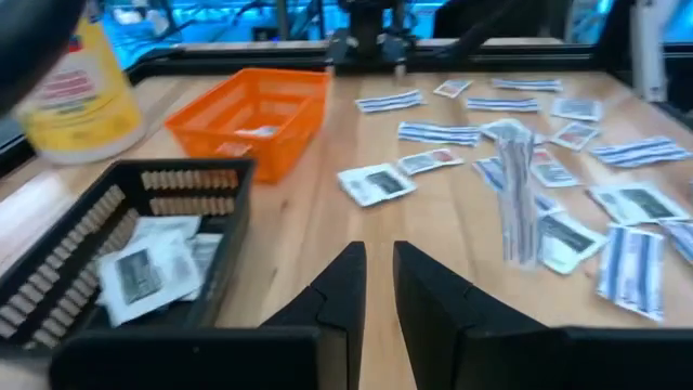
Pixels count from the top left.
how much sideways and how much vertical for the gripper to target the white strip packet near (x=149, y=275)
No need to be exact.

14 cm to the left / 7 cm down

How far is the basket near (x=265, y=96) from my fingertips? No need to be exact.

37 cm

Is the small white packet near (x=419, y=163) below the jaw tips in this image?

no

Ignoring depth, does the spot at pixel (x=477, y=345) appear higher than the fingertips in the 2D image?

no

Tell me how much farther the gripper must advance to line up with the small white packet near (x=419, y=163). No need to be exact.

24 cm

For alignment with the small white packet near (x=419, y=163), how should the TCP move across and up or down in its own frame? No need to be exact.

6 cm to the right / 3 cm down

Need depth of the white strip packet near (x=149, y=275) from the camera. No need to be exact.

23 cm

